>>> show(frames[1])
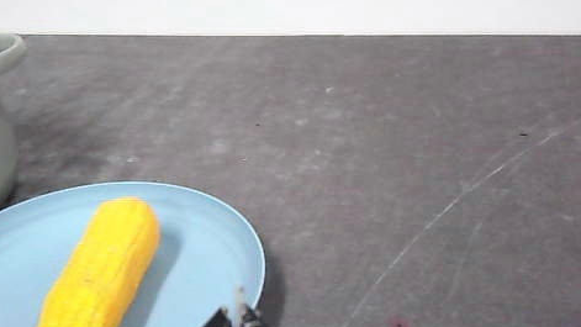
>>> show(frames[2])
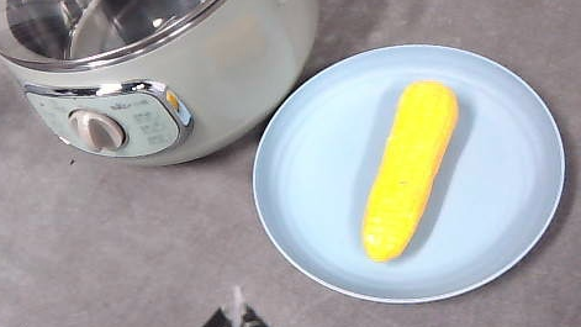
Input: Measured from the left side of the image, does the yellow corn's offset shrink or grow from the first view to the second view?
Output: grow
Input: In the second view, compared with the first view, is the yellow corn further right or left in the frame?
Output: right
